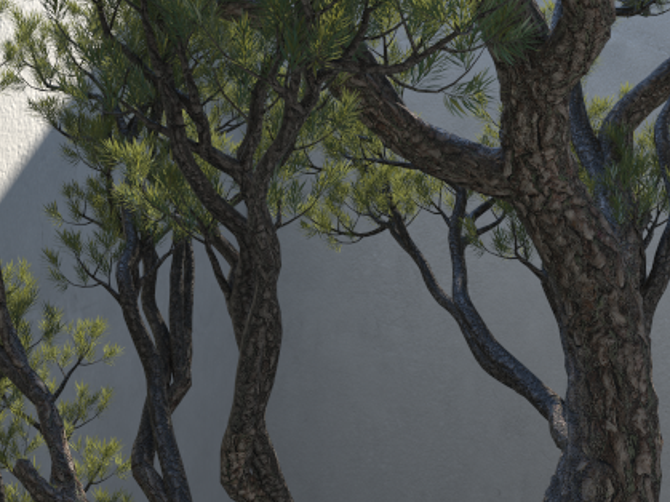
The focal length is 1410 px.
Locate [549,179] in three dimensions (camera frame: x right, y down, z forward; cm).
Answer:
(30, -10, 199)

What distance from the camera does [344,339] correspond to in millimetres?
5154

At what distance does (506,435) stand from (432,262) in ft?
2.15

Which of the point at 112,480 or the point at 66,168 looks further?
the point at 112,480

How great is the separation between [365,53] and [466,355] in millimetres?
3082

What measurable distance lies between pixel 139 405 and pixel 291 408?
2.96ft

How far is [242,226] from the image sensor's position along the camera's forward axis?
1.69 meters

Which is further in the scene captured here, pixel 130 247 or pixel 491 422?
pixel 491 422

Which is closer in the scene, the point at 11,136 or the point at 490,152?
the point at 490,152

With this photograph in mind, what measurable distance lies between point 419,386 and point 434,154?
10.2 feet

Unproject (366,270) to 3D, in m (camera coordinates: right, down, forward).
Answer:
(0.11, 0.07, 5.13)

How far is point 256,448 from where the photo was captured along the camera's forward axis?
1.79 m

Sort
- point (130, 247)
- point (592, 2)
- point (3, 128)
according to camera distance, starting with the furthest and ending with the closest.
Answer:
point (3, 128), point (130, 247), point (592, 2)

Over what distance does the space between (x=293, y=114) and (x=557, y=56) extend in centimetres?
57

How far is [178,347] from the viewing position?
2.53 metres

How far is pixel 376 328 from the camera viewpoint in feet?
16.8

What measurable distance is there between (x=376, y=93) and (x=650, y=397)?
1.87 ft

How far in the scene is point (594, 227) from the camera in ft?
6.61

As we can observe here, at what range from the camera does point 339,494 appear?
5.15 m

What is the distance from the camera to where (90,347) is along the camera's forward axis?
2.89 meters

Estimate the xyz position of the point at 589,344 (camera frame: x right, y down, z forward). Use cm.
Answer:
(35, 13, 200)

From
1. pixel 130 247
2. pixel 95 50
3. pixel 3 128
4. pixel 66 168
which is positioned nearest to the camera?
pixel 95 50

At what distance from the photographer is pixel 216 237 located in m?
1.79
